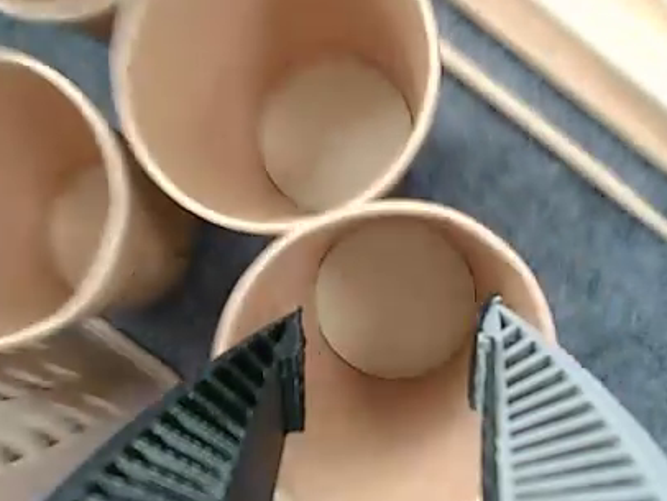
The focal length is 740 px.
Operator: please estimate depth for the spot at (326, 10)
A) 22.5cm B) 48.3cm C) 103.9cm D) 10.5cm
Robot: A
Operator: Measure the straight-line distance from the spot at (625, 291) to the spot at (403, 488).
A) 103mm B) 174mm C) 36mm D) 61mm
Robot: A
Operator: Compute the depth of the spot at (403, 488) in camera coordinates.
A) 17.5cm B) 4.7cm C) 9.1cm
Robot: A
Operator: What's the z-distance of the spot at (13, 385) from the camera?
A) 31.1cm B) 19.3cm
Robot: B
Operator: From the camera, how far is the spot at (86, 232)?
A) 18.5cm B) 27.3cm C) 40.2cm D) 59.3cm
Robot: B
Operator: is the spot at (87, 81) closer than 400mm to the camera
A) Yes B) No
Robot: A
